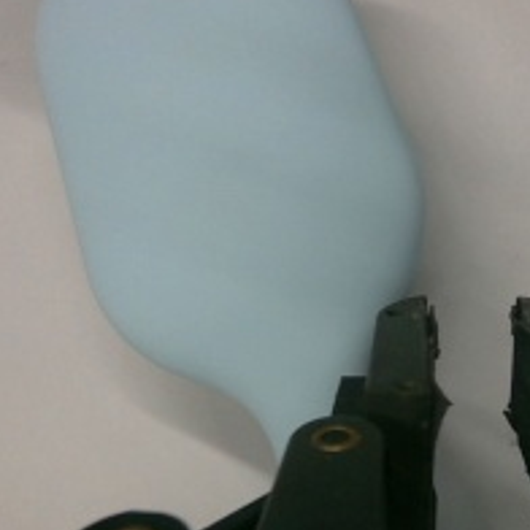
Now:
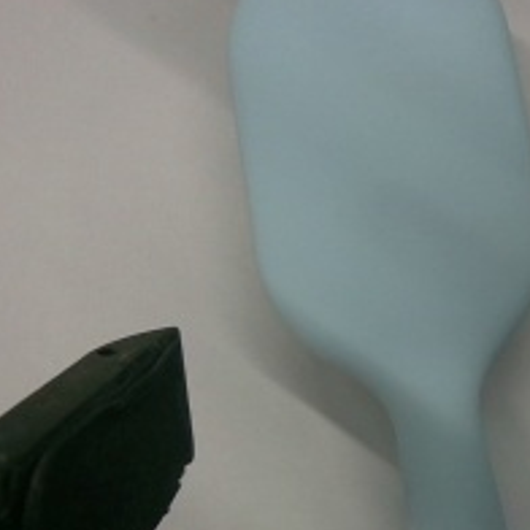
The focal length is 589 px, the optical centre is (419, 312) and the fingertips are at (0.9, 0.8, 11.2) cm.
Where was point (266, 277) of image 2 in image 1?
[99, 293]
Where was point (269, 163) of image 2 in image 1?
[86, 164]
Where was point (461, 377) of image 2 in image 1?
[328, 361]
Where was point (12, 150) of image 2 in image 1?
out of view
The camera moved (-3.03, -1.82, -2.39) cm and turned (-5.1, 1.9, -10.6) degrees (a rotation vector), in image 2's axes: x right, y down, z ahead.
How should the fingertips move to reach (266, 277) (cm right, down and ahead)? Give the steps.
Match in image 1: (99, 293)
Lens distortion: small
Without the rotation = (99, 293) rotated by (5.1, -1.9, 10.6) degrees = (84, 177)
Shift in x = 84 − 266 = -182 px
Pixels from centre = 84 − 419 = -335 px
Depth = (focal length × move right − pixels from centre × move ahead) ÷ shift = (589 × (-3.03) − (-335) × (-2.39)) ÷ (-182) = (-1784.67 − 800.65) ÷ (-182) = -2585.32 ÷ (-182) = 14.2 cm
Right of the camera = (x − centre x) × depth ÷ focal length = (266 − 419) × 14.2 ÷ 589 = -3.7 cm
Down from the camera = (y − centre y) × depth ÷ focal length = (277 − 312) × 14.2 ÷ 589 = -0.8 cm
Offset = (right, down, depth) − fingertips = (-3.7, -0.8, 14.2) − (0.9, 0.8, 11.2) = (-4.6, -1.6, 3.0) cm
Between the fingers? no
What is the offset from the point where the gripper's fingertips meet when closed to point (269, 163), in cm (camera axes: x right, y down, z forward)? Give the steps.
Match in image 1: (86, 164)
Lens distortion: small
Without the rotation = (86, 164) rotated by (5.1, -1.9, 10.6) degrees = (88, 39)
Shift in x = 88 − 269 = -181 px
Pixels from centre = 88 − 419 = -331 px
Depth = (focal length × move right − pixels from centre × move ahead) ÷ shift = (589 × (-3.03) − (-331) × (-2.39)) ÷ (-181) = (-1784.67 − 791.09) ÷ (-181) = -2575.76 ÷ (-181) = 14.2 cm
Right of the camera = (x − centre x) × depth ÷ focal length = (269 − 419) × 14.2 ÷ 589 = -3.6 cm
Down from the camera = (y − centre y) × depth ÷ focal length = (163 − 312) × 14.2 ÷ 589 = -3.6 cm
Offset = (right, down, depth) − fingertips = (-3.6, -3.6, 14.2) − (0.9, 0.8, 11.2) = (-4.5, -4.4, 3.0) cm
Between the fingers? no
